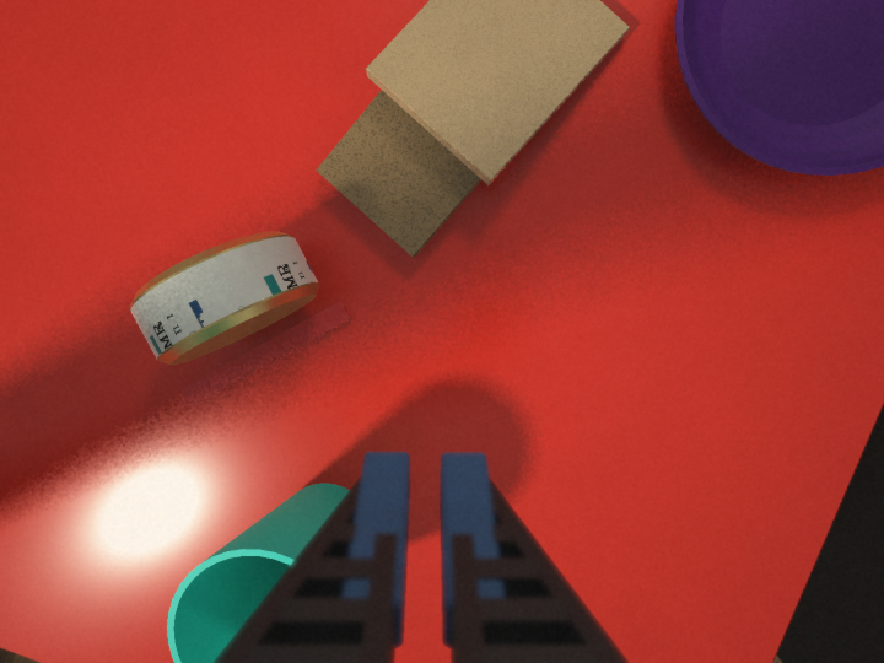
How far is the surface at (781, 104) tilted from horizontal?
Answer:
0 deg
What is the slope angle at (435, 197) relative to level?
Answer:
0 deg
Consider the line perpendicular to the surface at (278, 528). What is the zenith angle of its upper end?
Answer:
83 deg
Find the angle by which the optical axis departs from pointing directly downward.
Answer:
8 deg
